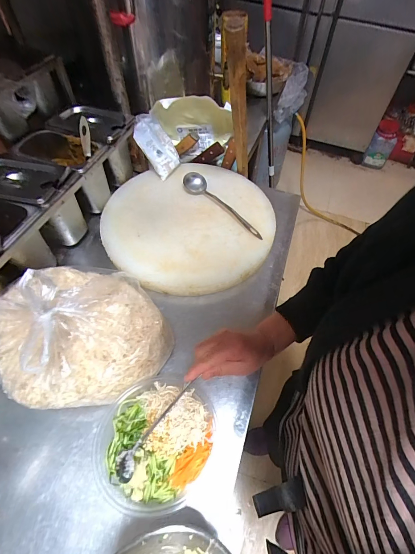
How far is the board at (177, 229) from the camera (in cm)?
69.4
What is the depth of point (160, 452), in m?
0.375
